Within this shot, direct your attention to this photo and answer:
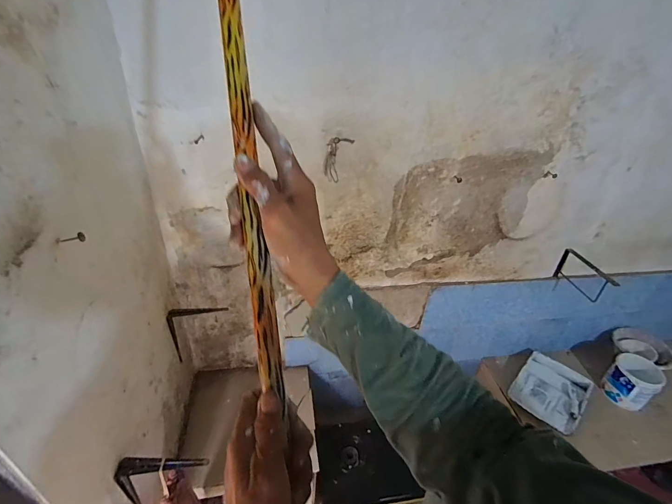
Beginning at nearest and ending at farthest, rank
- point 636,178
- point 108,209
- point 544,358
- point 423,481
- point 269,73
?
1. point 423,481
2. point 108,209
3. point 269,73
4. point 636,178
5. point 544,358

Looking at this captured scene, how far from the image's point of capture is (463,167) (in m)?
1.162

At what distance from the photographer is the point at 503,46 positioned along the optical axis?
954mm

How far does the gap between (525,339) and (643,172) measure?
2.866ft

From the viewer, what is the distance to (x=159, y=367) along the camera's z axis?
1068 mm

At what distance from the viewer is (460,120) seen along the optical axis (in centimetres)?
106.4

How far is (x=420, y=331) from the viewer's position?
5.124 feet

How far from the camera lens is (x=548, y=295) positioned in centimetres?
157.7

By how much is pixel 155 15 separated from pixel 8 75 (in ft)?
1.554

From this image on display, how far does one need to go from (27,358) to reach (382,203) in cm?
97.5

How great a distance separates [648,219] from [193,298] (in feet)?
6.279

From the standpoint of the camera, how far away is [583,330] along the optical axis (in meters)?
1.717

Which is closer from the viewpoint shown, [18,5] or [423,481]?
[423,481]

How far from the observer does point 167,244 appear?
116.1 centimetres

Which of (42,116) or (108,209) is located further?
(108,209)

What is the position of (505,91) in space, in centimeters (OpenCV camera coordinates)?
(51.4, -48.5, 103.8)

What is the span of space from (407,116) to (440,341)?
105.7 centimetres

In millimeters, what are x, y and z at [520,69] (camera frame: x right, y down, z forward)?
(542, -532, 1003)

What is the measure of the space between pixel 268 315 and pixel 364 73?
0.868 metres

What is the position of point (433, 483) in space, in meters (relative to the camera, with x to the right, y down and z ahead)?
(0.094, 0.222, 0.326)

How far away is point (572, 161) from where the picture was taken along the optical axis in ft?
3.995

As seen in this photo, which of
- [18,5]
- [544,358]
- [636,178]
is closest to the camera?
[18,5]

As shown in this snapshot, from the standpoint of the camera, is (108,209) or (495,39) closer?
(108,209)
